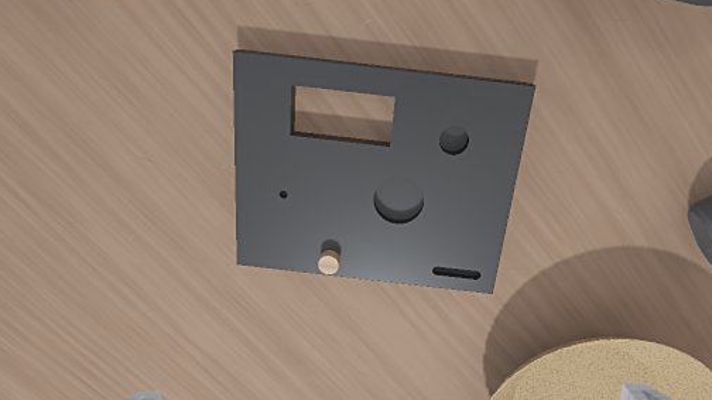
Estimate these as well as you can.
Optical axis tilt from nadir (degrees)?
About 20°.
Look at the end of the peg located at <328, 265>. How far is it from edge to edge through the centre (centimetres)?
About 1.2 centimetres.
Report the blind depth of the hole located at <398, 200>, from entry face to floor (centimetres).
About 0.7 centimetres.
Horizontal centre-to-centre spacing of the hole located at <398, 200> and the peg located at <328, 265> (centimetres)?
About 5.7 centimetres.
